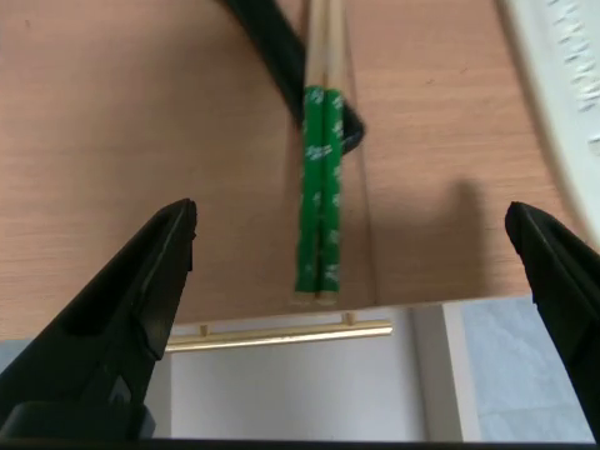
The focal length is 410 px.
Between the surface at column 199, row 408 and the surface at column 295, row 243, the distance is 0.457 m.
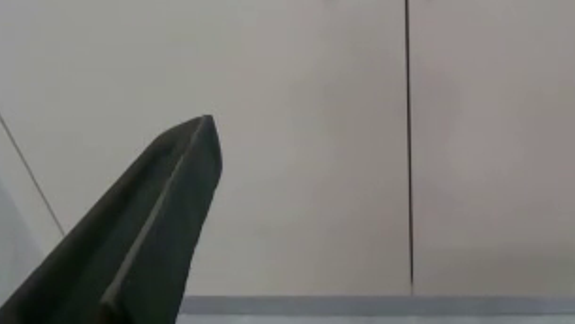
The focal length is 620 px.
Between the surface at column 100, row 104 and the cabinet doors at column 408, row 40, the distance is 0.302 m.
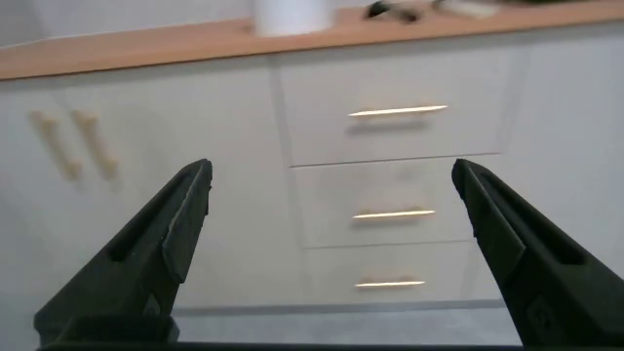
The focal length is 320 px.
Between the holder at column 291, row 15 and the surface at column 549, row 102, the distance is 0.470 m.
